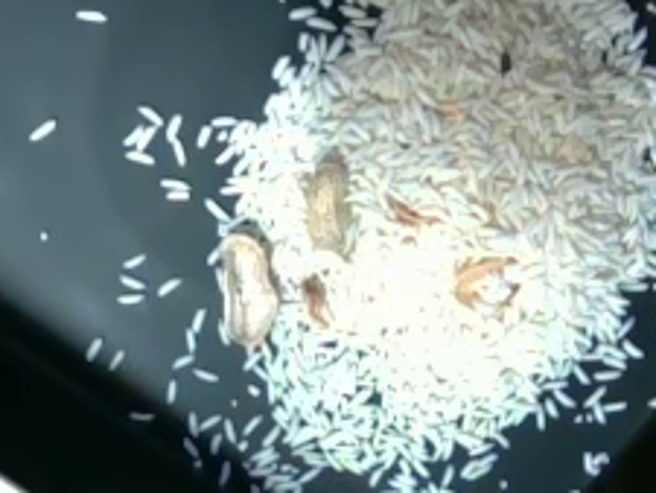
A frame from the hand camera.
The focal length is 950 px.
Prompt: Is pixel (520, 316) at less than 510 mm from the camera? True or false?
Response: true

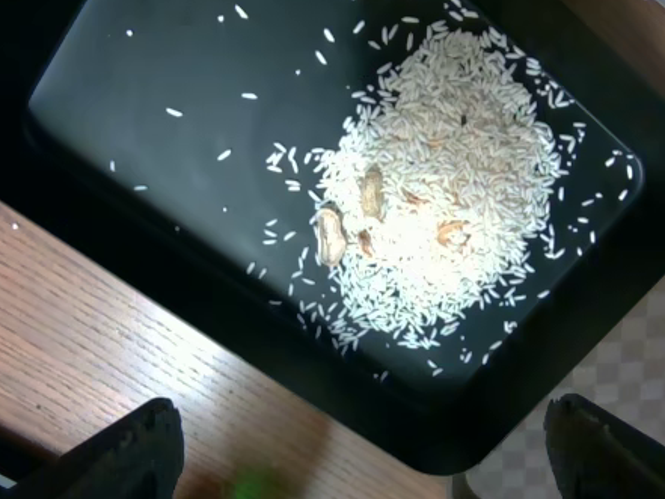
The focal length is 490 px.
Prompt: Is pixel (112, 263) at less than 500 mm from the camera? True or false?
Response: true

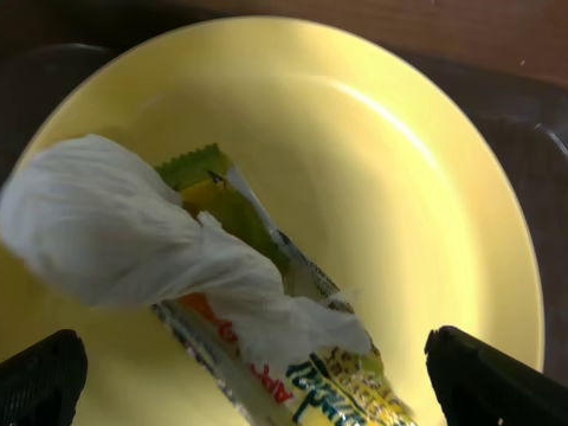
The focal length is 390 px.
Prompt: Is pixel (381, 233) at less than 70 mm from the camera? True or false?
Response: false

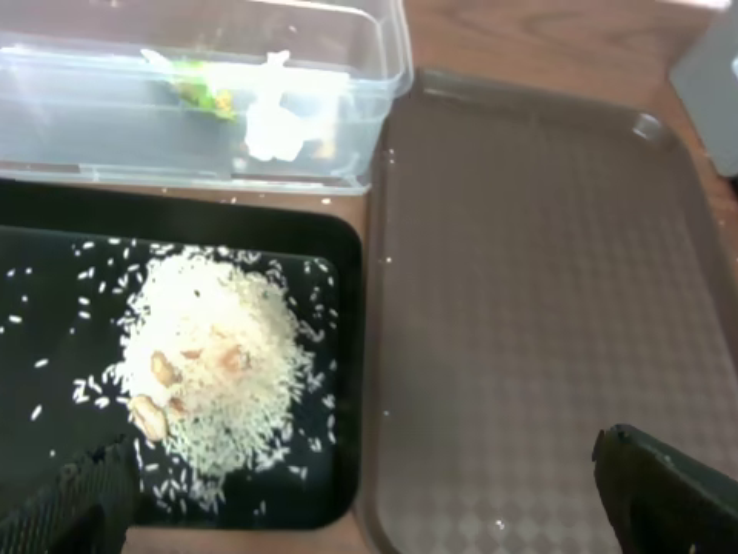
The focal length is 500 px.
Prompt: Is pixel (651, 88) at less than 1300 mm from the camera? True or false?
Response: true

